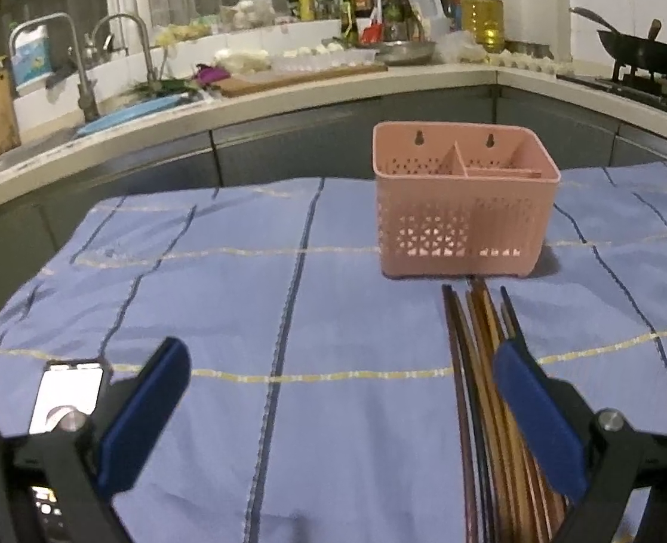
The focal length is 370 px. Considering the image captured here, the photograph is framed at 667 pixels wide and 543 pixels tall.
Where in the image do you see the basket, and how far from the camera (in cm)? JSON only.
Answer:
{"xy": [466, 207], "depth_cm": 28.5}

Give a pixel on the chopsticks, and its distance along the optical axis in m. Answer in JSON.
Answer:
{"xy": [478, 405], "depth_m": 0.226}

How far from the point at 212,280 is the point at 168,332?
0.239ft

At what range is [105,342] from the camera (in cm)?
28.4

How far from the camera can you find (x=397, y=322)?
29.6 centimetres

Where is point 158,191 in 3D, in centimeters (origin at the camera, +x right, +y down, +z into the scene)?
(-33.4, -14.8, 63.3)

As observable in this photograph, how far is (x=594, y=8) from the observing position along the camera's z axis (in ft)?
2.567

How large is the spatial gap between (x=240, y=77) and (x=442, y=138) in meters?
0.687

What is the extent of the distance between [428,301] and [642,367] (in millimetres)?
204

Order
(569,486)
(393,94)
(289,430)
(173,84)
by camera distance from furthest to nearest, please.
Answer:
(173,84) → (393,94) → (289,430) → (569,486)

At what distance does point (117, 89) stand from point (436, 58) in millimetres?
968

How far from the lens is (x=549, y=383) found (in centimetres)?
8.0

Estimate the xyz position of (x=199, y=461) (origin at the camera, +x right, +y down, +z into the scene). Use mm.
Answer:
(-87, 125, 206)

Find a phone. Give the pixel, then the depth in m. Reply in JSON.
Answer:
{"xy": [66, 399], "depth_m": 0.230}

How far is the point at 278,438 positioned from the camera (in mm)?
222

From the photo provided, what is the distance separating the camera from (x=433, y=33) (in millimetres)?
961

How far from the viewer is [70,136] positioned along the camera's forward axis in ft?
2.197

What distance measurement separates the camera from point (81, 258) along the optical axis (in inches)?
15.51

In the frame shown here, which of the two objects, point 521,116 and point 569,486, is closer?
point 569,486

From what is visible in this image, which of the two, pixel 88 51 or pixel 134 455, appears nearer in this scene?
pixel 134 455
